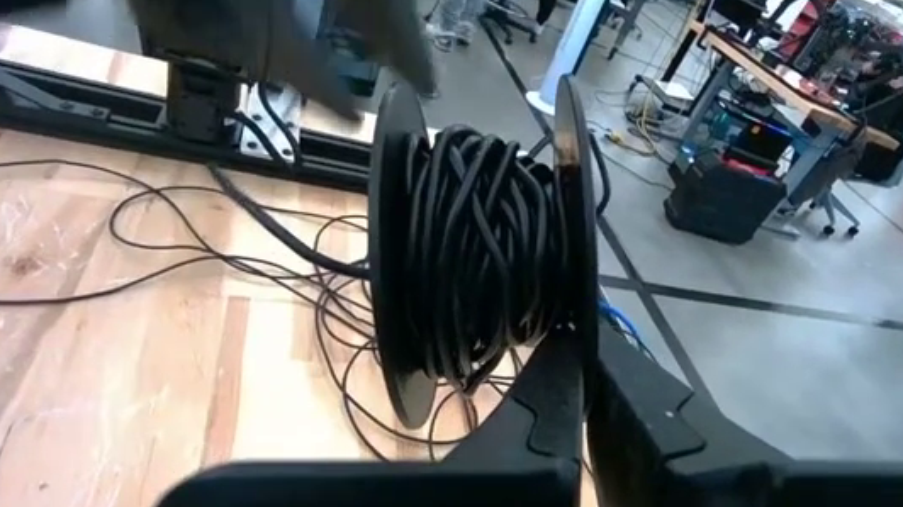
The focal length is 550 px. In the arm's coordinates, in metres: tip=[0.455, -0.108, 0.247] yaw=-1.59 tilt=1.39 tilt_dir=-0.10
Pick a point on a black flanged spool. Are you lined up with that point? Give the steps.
Black flanged spool: pixel (477, 263)
Going straight down, the gripper lands: below the image
Error right in the image ≈ -0.024 m
Error up in the image ≈ 0.015 m
Image right, in the arm's axes = (cos(yaw), sin(yaw)) = (cos(-1.59), sin(-1.59)) = (-0.019, -1.000)
Image up, in the arm's axes = (-sin(yaw), cos(yaw)) = (1.000, -0.019)
Move = error right · image right + error up · image up = -0.024 · (-0.019, -1.000) + 0.015 · (1.000, -0.019) = (0.015, 0.024) m
Goal = tip + move = (0.455, -0.108) + (0.015, 0.024) = (0.470, -0.084) m
Distance to move = √(0.015² + 0.024²) = 0.028 m
Lined up (within 0.02 m)? 0.028 ≥ 0.02, so no
